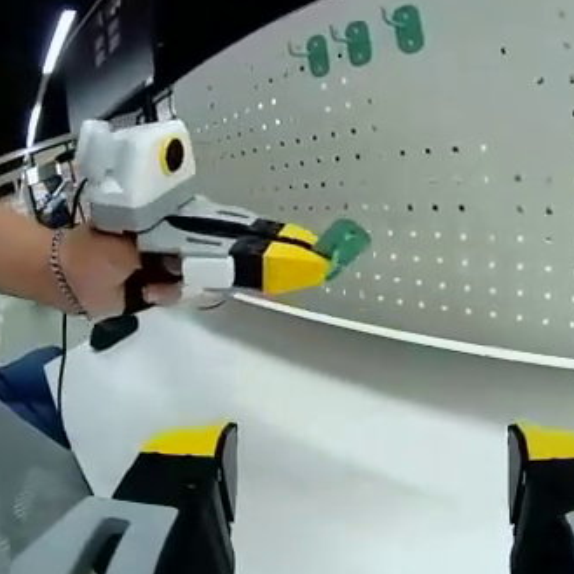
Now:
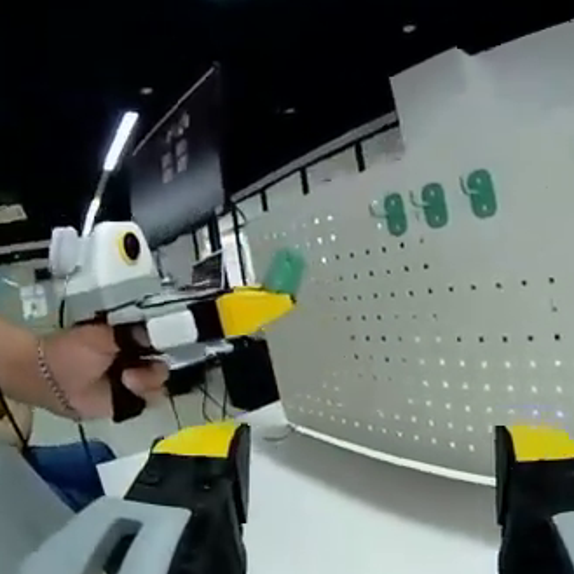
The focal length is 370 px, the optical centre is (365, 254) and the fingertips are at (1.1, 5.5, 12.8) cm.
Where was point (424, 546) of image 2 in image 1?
[359, 410]
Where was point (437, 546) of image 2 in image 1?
[371, 410]
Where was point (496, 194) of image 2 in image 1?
[423, 30]
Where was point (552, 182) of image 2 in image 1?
[492, 40]
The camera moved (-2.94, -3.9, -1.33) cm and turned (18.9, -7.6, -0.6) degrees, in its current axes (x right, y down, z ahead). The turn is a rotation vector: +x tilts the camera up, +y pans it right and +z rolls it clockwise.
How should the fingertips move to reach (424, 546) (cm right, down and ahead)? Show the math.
Match in image 1: (359, 410)
Lens distortion: too large to triangulate
Depth by eye ≈ 26.6 cm
Right of the camera ≈ 5.6 cm
Down from the camera ≈ 27.7 cm
Offset = (right, down, depth) - fingertips = (5.6, 27.7, 26.6) - (1.1, 5.5, 12.8) = (4.5, 22.2, 13.8) cm
Between the fingers? no
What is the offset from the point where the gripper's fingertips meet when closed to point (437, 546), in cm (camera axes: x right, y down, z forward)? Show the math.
Match in image 1: (371, 410)
Lens distortion: too large to triangulate
Depth by eye ≈ 26.3 cm
Right of the camera ≈ 6.8 cm
Down from the camera ≈ 27.5 cm
Offset = (right, down, depth) - fingertips = (6.8, 27.5, 26.3) - (1.1, 5.5, 12.8) = (5.7, 22.0, 13.5) cm
Between the fingers? no
